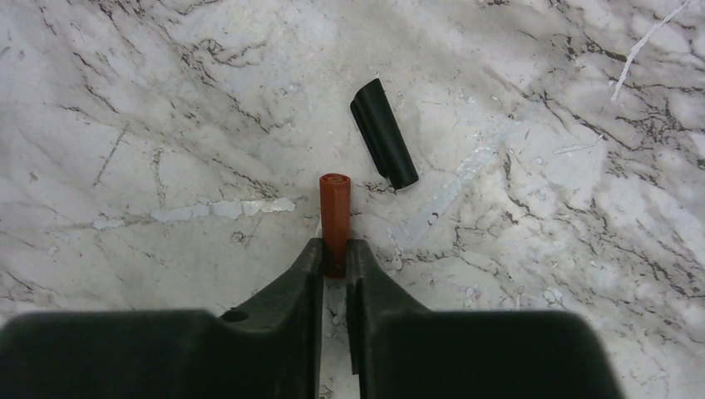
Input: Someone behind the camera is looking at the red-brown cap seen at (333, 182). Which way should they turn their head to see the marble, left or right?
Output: left
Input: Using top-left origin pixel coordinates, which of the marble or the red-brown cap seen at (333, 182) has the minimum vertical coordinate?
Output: the marble
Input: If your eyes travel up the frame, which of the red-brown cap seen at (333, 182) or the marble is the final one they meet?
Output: the marble
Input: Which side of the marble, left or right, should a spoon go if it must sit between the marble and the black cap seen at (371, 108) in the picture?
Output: right
